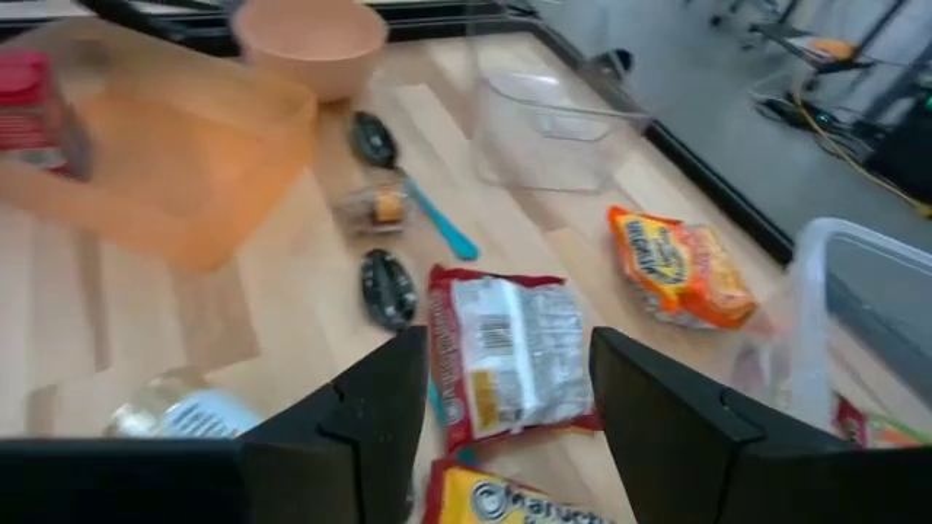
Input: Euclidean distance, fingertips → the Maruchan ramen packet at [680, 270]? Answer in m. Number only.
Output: 0.328
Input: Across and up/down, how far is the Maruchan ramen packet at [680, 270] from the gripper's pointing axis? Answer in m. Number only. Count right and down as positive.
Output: (0.167, 0.086)
